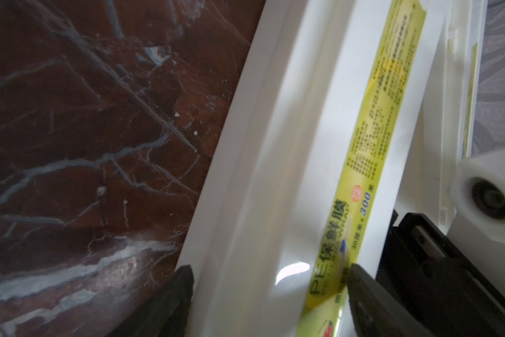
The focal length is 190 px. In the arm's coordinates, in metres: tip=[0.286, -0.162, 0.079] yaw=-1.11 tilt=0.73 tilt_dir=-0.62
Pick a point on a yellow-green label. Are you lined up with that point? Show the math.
Yellow-green label: pixel (326, 296)
Where the gripper would land, going straight down: (268, 274)
Offset right in the image ≈ 0.020 m
Offset up in the image ≈ -0.008 m
Image right, in the arm's axes = (cos(yaw), sin(yaw)) = (cos(-1.11), sin(-1.11)) = (0.445, -0.896)
Image up, in the arm's axes = (-sin(yaw), cos(yaw)) = (0.896, 0.445)
Move = offset right × image right + offset up × image up = 0.020 × (0.445, -0.896) + (-0.008) × (0.896, 0.445) = (0.002, -0.021) m
Goal = tip + move = (0.286, -0.162) + (0.002, -0.021) = (0.288, -0.183) m
Length of the move = √(0.002² + (-0.021)²) = 0.021 m
Lined up (within 0.02 m)? 0.021 ≥ 0.02, so no
